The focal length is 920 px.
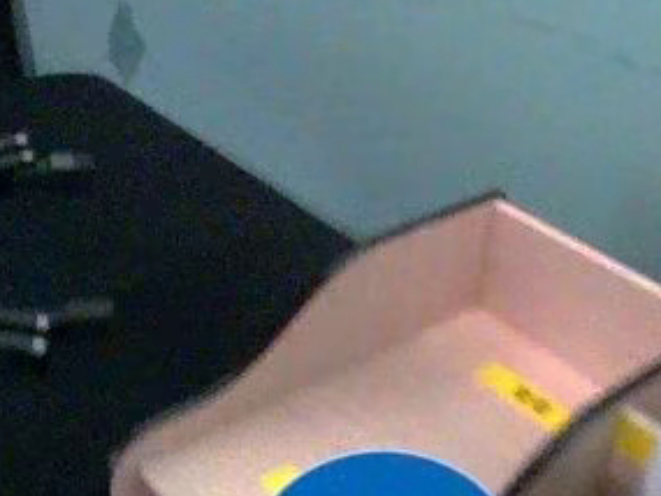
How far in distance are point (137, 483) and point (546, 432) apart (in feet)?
0.499

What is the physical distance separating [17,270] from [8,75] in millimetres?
475

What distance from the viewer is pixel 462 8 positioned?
48.9 centimetres

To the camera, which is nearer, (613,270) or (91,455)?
(613,270)

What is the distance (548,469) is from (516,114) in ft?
0.834

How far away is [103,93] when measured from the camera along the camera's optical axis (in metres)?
0.820

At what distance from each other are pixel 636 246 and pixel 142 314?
11.10 inches

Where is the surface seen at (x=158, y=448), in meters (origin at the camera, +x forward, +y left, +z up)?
(0.322, 0.061, -0.071)

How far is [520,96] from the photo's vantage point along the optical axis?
1.566 ft

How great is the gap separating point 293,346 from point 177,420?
0.169 ft

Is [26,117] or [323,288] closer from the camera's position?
[323,288]

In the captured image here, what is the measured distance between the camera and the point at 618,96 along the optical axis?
43.1 cm

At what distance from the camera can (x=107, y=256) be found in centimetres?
59.3

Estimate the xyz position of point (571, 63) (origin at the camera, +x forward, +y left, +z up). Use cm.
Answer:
(44.6, -11.8, 9.0)

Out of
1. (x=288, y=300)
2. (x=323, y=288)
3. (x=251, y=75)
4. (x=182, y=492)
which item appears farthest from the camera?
(x=251, y=75)

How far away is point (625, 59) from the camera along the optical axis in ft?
1.383

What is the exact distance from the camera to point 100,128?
0.758 meters

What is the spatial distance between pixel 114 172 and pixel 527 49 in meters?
0.350

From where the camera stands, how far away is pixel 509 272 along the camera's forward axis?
1.279ft

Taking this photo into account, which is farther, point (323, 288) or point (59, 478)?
point (59, 478)

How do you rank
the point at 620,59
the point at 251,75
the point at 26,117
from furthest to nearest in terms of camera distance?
the point at 26,117 > the point at 251,75 > the point at 620,59

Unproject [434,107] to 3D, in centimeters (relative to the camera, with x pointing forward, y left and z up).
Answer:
(53.1, -6.0, 8.1)

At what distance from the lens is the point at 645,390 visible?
29.5cm
